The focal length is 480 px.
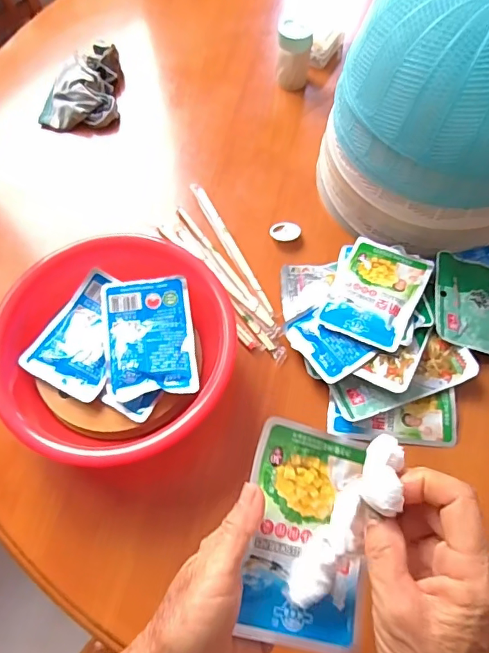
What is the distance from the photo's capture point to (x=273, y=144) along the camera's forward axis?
0.658m

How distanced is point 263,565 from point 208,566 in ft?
0.148

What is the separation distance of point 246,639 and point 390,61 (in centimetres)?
46.0

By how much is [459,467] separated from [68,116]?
2.128ft

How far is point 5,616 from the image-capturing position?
0.993 meters

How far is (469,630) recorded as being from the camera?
8.74 inches

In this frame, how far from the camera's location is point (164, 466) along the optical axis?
47.8cm

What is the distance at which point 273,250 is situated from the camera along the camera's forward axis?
22.96 inches

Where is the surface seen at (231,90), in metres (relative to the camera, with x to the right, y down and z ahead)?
(-0.019, -0.345, 0.708)

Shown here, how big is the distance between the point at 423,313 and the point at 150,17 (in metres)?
0.660

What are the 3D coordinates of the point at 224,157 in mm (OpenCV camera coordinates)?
(-27, -229, 658)

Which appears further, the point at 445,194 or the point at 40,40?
the point at 40,40

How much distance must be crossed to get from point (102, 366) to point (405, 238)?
0.358 m

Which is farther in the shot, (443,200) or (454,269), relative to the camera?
(454,269)

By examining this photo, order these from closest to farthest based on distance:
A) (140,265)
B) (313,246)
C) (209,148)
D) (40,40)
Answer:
(140,265)
(313,246)
(209,148)
(40,40)

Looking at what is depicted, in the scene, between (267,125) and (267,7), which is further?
(267,7)

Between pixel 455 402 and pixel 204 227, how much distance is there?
34.7 cm

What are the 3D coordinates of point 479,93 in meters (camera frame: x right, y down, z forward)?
(0.195, -0.193, 0.400)

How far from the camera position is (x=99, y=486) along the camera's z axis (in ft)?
1.520

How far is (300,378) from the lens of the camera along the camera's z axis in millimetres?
511

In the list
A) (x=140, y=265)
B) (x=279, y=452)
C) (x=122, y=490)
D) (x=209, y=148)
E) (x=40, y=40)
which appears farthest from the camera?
(x=40, y=40)

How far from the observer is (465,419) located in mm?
497

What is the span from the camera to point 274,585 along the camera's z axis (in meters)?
0.292
